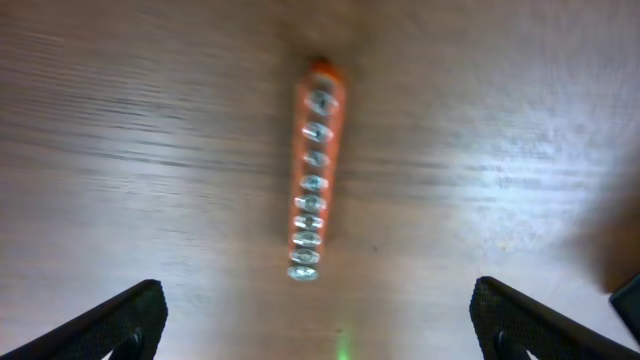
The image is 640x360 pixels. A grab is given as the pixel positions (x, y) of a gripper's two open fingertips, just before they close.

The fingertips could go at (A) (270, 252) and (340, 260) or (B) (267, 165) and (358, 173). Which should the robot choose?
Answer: B

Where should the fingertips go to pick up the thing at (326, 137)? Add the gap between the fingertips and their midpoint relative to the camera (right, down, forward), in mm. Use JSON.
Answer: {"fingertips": [[272, 180], [349, 188]], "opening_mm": 38, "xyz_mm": [-5, 2, 160]}

